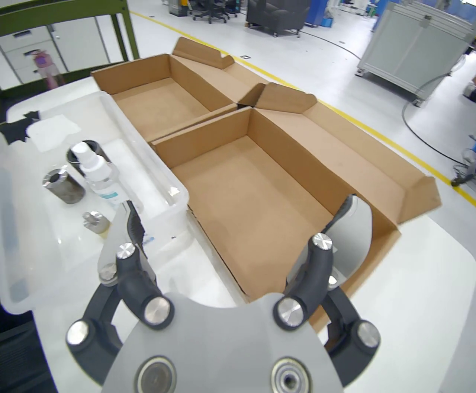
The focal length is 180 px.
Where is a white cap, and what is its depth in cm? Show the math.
Location: (95, 167)
Opposite edges: (78, 143), (103, 179)
Size in pixels = √((103 − 78)² + (179 − 143)²) = 44 px
Physical size ≈ 4.7 cm
Depth = focal length × physical size / size in pixels = 180 × 4.7 / 44 = 19.2 cm
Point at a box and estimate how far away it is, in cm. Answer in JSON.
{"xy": [266, 173], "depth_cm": 35.6}
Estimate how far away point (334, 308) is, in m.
0.079
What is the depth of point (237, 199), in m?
0.320
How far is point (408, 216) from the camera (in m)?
0.231
